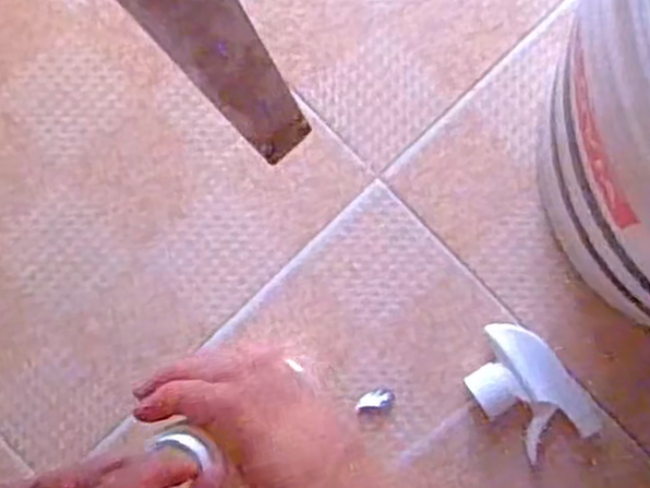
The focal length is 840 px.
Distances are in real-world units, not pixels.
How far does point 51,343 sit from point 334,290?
19.3 centimetres

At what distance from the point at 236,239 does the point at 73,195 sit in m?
0.116

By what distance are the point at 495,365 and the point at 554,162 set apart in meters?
0.143

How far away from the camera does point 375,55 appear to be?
57.8 centimetres

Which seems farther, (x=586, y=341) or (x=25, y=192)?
(x=25, y=192)

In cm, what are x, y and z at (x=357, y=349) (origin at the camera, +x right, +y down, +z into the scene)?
(2.2, 7.1, 55.9)

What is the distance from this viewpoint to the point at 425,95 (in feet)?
1.875

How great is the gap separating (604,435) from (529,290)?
0.344 ft

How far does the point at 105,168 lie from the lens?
58.7 cm

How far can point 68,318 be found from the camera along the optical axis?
0.582 m

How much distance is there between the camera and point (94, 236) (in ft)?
1.922

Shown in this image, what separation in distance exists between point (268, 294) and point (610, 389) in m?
0.234

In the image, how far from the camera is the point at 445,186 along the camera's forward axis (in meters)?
0.563

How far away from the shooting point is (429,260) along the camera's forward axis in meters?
0.558

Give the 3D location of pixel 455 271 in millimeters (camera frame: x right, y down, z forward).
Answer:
(87, 18, 554)

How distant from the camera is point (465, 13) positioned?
1.886ft

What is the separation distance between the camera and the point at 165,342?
572 mm

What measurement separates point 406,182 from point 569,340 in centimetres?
15.1

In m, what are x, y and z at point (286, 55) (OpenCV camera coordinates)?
(-0.026, -0.129, 0.587)
